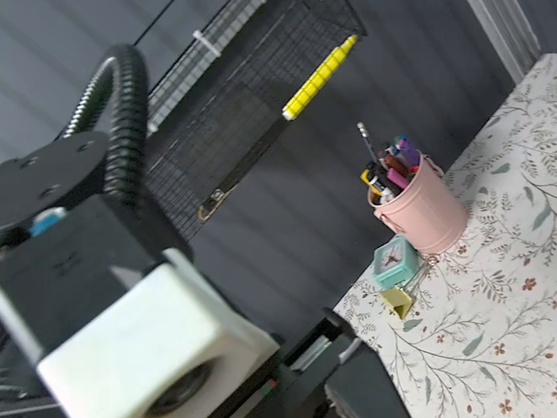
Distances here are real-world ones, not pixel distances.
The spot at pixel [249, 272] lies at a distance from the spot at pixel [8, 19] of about 15.9 inches.
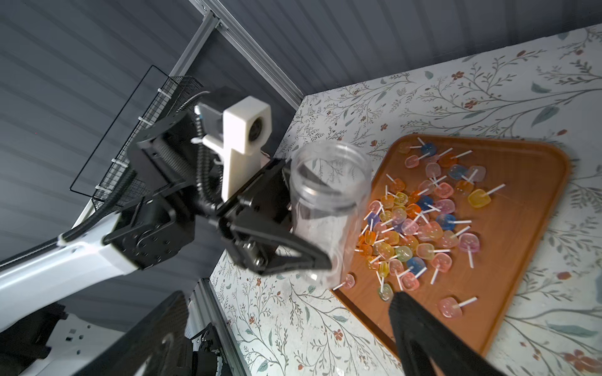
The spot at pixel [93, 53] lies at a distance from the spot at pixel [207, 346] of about 28.6 inches.
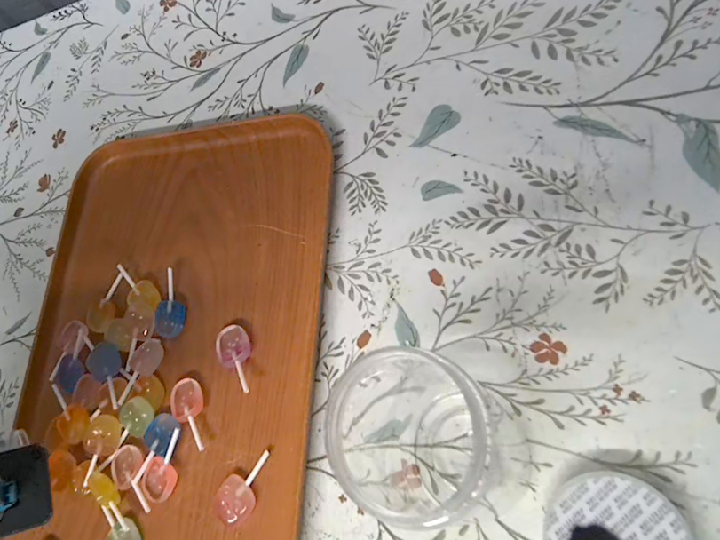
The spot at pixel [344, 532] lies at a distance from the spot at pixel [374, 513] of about 2.1 inches.
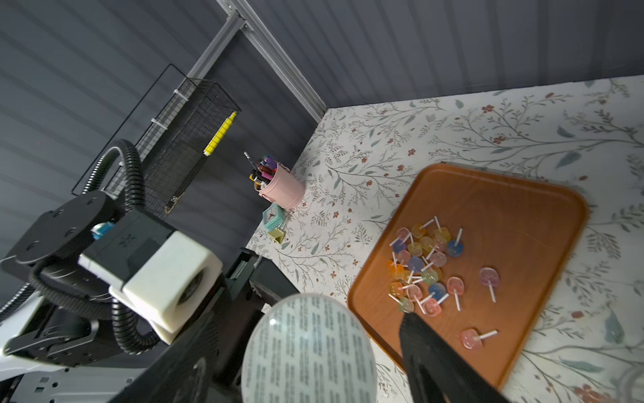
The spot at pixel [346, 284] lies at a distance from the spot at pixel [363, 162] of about 11.0 inches.
